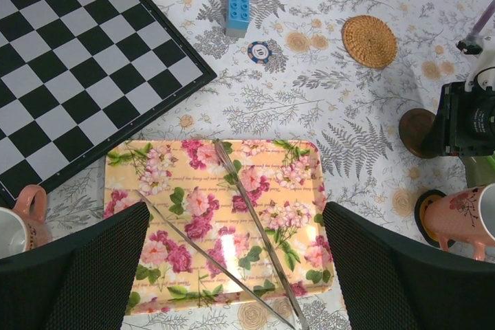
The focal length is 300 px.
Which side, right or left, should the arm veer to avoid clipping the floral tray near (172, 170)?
Right.
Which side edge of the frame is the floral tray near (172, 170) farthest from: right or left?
Right.
